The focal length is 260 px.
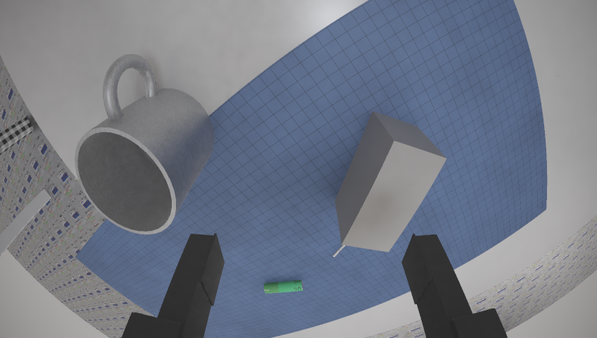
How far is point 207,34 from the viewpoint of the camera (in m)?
0.18

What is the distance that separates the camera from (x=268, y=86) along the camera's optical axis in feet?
0.65

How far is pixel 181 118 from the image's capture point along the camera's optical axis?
0.17 metres

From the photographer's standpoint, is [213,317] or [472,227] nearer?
[472,227]

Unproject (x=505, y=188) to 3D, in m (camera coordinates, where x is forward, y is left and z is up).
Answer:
(0.244, -0.244, -0.023)

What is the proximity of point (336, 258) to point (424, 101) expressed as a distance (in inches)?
7.86

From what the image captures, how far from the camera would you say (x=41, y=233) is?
5.133 ft

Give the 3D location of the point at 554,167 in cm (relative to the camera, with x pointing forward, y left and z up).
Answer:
(22.9, -33.4, 0.1)

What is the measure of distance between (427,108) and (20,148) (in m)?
2.27

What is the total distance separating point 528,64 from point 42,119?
530 millimetres

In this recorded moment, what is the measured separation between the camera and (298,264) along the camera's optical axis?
0.996 ft

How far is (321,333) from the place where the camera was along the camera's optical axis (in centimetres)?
41.4

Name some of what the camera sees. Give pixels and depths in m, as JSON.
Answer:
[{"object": "block", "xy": [386, 182], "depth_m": 0.172}, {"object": "mug", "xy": [129, 168], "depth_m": 0.201}, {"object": "battery", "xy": [284, 286], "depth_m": 0.312}]

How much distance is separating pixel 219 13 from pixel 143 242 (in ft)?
0.94

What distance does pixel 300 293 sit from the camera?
339 millimetres

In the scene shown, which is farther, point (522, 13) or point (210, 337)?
point (210, 337)

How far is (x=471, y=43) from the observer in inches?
6.67

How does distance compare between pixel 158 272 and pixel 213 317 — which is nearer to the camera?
pixel 158 272
